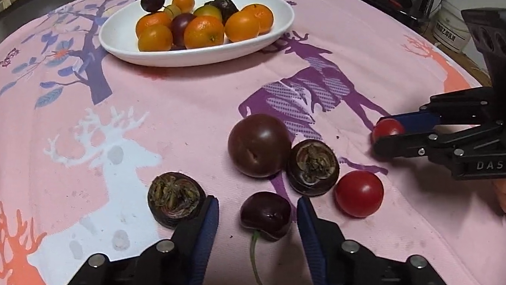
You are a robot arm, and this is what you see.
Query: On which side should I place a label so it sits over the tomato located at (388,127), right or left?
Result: right
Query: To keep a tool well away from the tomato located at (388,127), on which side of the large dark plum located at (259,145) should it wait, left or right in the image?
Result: left
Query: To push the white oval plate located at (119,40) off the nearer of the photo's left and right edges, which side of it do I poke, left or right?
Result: right
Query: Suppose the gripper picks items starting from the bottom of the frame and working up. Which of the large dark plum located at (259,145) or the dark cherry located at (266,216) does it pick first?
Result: the dark cherry
